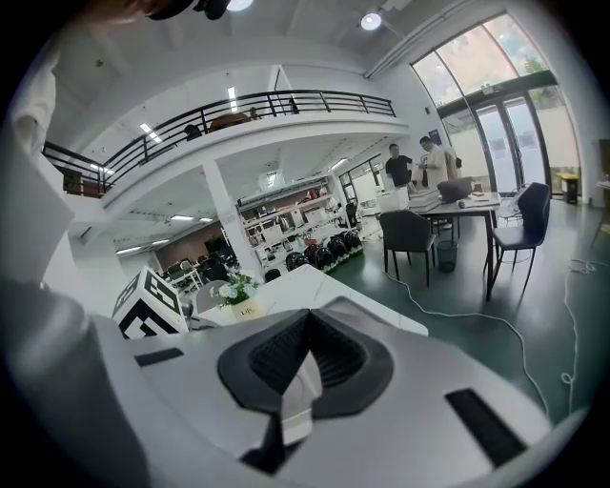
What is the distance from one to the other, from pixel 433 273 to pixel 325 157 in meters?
4.907

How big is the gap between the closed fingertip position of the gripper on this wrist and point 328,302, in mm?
336

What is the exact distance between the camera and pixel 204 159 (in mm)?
1859

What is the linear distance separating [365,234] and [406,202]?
240.1cm

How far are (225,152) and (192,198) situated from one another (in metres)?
2.474

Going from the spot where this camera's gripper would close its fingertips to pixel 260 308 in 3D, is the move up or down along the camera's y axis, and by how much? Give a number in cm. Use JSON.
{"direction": "down", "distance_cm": 20.7}

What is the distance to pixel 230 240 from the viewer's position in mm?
2169

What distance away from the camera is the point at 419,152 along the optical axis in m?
3.265

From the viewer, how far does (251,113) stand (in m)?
2.275

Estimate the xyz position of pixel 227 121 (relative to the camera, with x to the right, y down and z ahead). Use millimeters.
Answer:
(-1633, -2391, 2151)

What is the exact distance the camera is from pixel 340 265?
2381mm

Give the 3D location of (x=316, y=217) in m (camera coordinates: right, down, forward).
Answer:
(0.149, -0.441, 2.697)

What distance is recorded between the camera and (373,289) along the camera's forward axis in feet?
4.897

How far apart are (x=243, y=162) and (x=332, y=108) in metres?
2.504

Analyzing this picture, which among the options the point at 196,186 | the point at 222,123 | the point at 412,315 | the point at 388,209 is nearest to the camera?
the point at 412,315

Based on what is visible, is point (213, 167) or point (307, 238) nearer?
point (213, 167)

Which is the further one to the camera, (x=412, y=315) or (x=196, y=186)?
(x=196, y=186)

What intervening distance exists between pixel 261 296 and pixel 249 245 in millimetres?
1913

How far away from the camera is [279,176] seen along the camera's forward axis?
2.424 m

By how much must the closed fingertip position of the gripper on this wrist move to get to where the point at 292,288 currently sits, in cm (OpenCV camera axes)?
(-6.9, 16.0, 51.9)

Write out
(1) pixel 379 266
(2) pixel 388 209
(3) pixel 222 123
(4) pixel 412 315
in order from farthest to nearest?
1. (3) pixel 222 123
2. (1) pixel 379 266
3. (2) pixel 388 209
4. (4) pixel 412 315

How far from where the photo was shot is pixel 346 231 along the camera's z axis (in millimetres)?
2614

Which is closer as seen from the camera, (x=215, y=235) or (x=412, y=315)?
(x=412, y=315)

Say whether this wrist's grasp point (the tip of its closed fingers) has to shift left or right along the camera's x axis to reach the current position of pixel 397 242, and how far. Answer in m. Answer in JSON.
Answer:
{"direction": "right", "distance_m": 0.821}

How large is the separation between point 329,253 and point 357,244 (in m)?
0.590

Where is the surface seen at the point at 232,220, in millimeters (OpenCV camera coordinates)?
(-1244, -330, 2153)

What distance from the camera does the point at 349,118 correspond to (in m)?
2.487
